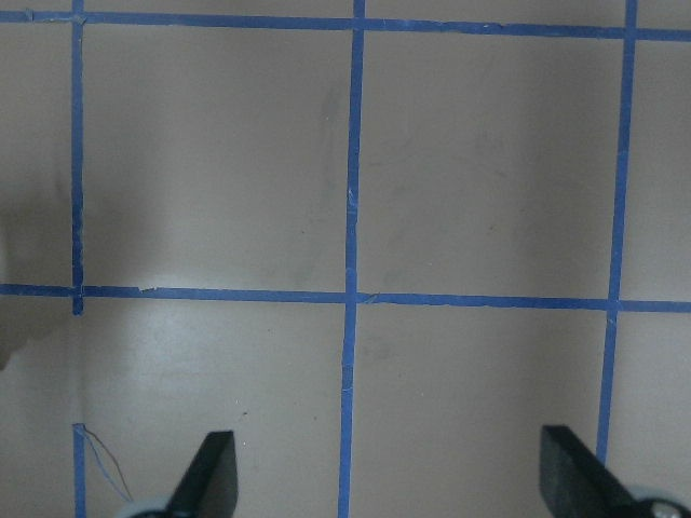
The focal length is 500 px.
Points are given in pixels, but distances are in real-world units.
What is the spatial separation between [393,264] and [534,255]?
0.127 metres

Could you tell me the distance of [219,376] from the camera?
0.460m

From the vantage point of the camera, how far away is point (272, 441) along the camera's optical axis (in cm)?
46.5

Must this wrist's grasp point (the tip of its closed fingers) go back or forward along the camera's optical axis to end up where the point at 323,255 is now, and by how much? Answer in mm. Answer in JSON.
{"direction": "forward", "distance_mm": 290}

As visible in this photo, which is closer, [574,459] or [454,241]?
[574,459]

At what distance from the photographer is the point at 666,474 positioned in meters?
0.469

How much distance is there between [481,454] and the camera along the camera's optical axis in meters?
0.467

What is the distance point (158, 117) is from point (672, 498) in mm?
589

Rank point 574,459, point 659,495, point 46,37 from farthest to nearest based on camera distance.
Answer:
point 659,495 → point 46,37 → point 574,459

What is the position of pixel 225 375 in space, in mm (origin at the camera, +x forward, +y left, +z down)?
(460, 112, 106)

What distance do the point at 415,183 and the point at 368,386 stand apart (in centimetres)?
18.9

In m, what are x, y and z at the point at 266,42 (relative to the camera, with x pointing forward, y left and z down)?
(0.435, 0.071, -0.188)

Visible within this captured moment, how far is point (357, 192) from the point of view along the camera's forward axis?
0.446 m

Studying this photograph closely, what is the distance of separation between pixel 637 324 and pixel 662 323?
2.3 centimetres

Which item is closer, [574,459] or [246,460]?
[574,459]

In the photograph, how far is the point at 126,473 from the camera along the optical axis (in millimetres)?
467

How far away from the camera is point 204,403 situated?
0.462 meters

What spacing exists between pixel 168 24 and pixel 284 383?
1.092ft

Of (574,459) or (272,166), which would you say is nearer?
(574,459)

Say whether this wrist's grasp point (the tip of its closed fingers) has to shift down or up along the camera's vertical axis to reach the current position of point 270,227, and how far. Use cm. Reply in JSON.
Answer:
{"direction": "up", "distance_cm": 8.6}

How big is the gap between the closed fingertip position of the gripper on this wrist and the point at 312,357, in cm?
30.3

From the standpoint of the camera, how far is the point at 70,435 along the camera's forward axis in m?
0.463

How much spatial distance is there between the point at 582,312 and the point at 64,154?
484mm

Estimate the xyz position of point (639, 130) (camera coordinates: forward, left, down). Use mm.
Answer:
(442, -258, -114)

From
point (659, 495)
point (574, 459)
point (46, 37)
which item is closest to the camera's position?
point (574, 459)

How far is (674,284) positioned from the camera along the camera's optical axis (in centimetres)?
45.4

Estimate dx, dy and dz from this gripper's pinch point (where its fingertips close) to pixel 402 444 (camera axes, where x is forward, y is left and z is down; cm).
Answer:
(30.6, -3.9, 11.4)
